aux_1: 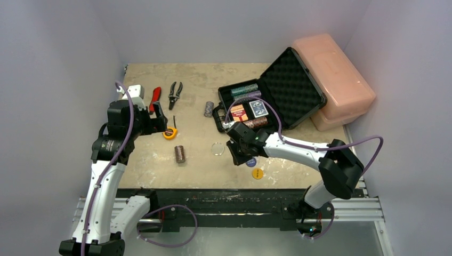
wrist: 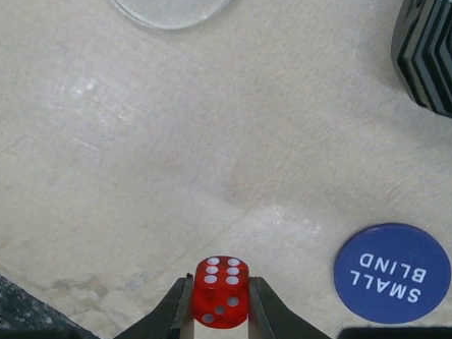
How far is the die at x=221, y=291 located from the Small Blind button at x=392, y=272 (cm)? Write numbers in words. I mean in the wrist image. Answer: ten centimetres
